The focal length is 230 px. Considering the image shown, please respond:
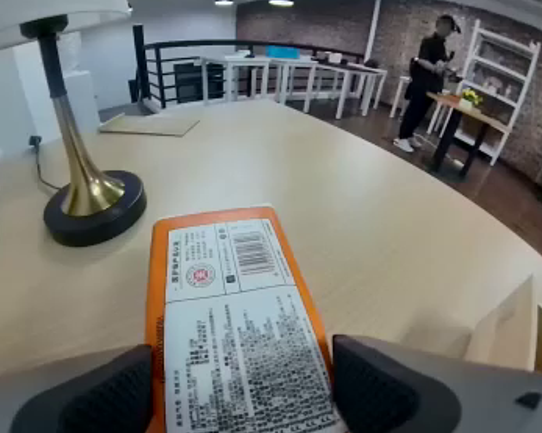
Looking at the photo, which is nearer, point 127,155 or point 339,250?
point 339,250

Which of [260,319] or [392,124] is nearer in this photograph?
[260,319]

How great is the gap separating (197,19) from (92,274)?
18.667ft

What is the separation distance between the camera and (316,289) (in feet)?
0.671

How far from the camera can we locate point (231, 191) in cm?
30.7

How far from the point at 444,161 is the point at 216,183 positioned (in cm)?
340.7

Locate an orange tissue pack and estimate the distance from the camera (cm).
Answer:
(239, 335), 9.7 cm

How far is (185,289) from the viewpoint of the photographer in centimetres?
10.6

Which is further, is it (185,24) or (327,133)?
(185,24)

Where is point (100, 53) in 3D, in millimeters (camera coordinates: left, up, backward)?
(2806, 2881, -2999)

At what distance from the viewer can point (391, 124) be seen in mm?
3571

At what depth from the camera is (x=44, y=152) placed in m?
0.362

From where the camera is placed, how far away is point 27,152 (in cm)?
35.6

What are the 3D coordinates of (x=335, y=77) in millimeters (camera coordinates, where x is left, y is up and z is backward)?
(-1209, 2535, -4002)

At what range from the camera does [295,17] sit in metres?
4.340

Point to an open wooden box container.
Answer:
(511, 324)

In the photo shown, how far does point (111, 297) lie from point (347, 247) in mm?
237

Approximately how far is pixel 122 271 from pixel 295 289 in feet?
0.551

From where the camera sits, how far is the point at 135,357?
72 millimetres
